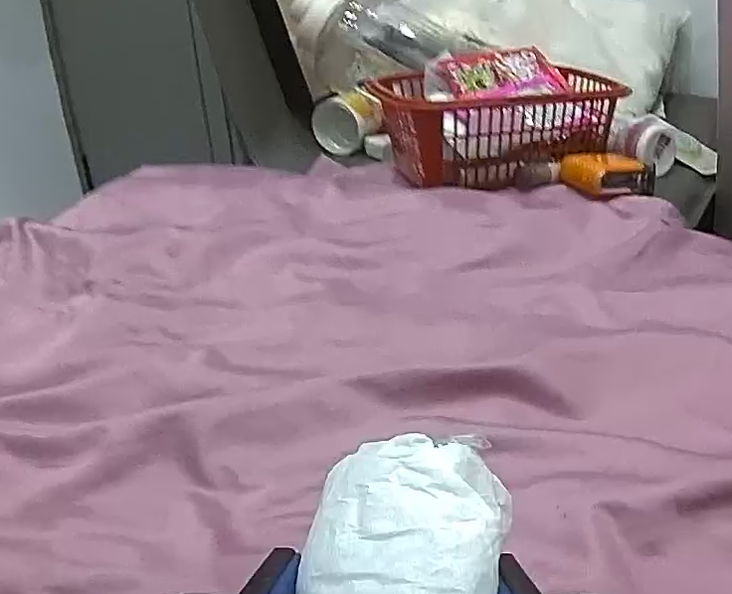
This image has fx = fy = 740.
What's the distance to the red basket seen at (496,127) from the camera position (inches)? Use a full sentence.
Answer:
The red basket seen at (496,127) sits 22.5 in from the camera.
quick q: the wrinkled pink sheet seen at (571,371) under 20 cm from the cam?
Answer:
No
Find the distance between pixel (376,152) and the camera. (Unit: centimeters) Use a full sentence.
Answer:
The depth of pixel (376,152) is 73.0 cm.
